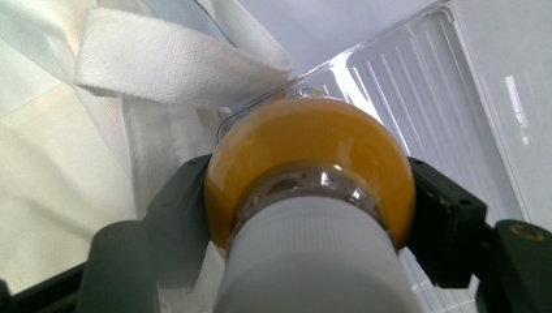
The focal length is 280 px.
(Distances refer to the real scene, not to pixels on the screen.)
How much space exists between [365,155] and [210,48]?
5.8 cm

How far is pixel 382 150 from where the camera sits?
3.08 inches

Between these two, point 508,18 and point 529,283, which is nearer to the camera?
point 529,283

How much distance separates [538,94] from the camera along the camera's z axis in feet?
0.63

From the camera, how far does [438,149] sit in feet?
0.67

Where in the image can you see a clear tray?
[449, 91]

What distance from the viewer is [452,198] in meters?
0.07

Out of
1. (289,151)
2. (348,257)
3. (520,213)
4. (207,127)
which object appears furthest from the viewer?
(520,213)

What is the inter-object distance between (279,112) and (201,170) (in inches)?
1.34

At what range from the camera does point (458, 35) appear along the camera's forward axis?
0.604 ft

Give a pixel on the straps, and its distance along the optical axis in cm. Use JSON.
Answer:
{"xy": [176, 59], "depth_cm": 8.5}

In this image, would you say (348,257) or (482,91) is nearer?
(348,257)

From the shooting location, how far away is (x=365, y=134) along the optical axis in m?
0.08

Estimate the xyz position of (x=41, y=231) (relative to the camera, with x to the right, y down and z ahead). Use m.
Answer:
(-0.167, 0.054, 0.200)

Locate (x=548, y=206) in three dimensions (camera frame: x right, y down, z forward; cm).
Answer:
(20.4, 3.8, 21.0)

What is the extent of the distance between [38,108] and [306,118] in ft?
0.74

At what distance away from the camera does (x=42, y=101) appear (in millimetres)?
206

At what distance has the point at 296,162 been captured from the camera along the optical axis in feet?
0.24

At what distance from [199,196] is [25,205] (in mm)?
210
